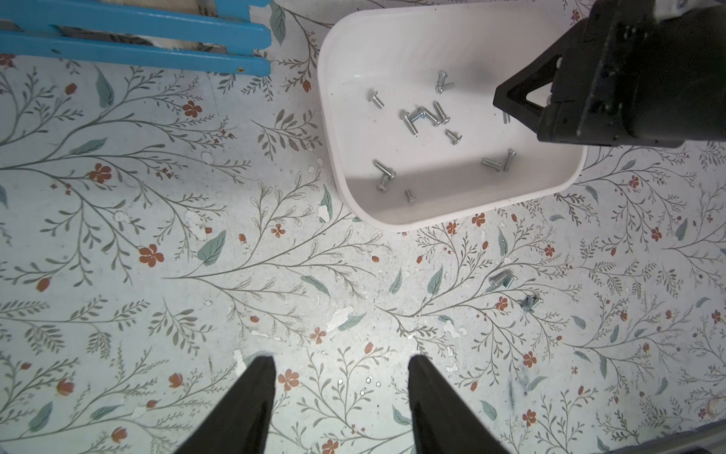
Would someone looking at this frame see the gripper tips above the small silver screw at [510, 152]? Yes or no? no
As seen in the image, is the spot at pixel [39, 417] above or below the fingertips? below
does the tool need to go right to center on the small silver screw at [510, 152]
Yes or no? yes
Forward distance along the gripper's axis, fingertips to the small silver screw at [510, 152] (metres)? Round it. 0.24
